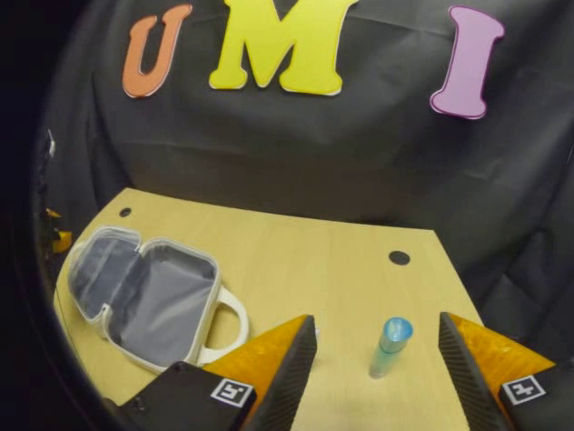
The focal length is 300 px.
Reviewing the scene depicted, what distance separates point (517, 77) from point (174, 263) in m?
0.922

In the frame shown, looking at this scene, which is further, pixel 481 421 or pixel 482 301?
pixel 482 301

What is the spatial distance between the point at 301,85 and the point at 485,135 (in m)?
0.484

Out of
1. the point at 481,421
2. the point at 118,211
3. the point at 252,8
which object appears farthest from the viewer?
the point at 118,211

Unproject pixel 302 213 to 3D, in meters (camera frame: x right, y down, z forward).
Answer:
(0.044, -0.008, 0.820)

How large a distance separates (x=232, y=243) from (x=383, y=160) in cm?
43.3

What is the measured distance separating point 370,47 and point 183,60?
473mm

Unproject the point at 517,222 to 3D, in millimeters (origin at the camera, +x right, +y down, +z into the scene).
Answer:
(710, 22, 730)

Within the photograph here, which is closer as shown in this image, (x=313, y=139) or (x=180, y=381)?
(x=180, y=381)

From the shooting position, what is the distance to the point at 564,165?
0.599m

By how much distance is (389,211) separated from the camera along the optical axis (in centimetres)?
77.9

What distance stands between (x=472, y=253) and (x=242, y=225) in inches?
28.12

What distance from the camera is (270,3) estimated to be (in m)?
0.538

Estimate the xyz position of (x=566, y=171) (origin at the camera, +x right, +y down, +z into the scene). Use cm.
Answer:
(82.7, -16.5, 60.0)

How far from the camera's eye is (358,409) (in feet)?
1.126

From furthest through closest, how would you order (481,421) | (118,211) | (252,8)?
(118,211) → (252,8) → (481,421)

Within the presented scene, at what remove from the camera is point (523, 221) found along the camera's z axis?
0.724 m

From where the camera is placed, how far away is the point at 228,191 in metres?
0.822

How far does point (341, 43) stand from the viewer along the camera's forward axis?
0.562m

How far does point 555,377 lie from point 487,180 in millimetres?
802

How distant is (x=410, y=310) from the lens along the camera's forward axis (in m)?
0.537

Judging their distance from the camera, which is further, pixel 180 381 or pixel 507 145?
pixel 507 145

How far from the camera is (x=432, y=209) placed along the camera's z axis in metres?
0.754
